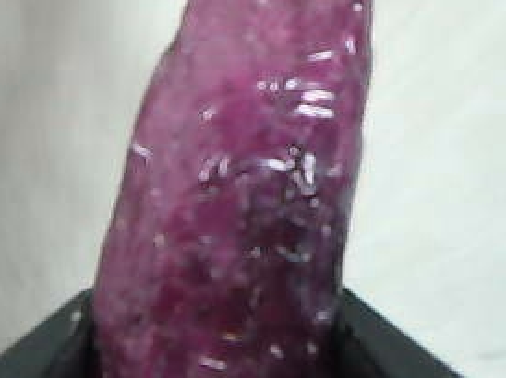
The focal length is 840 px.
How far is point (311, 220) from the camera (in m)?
0.098
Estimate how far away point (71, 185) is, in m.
0.242
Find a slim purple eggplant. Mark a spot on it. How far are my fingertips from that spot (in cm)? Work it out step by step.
Where the fingertips would meet: pixel (210, 314), depth ≈ 13.3 cm
Slim purple eggplant: pixel (244, 236), depth ≈ 9.6 cm
Forward = object depth - fingertip depth = 9.6 - 13.3 = -3.7 cm
Right of the fingertips ≈ 0.4 cm
Down from the fingertips ≈ -1.6 cm
Straight-line distance = √(forward² + right² + down²) = √((-3.7)² + 0.4² + (-1.6)²) = 4.1 cm
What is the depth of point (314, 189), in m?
0.098
